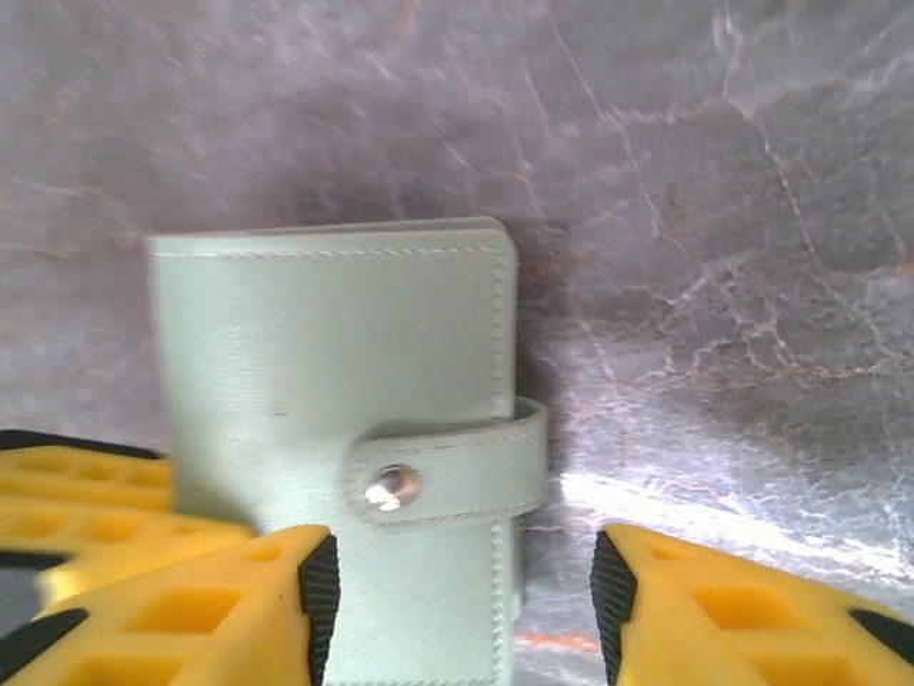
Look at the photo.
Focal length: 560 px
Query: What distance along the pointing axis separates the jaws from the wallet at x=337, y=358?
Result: 2.7 cm
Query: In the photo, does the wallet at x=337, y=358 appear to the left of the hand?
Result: Yes
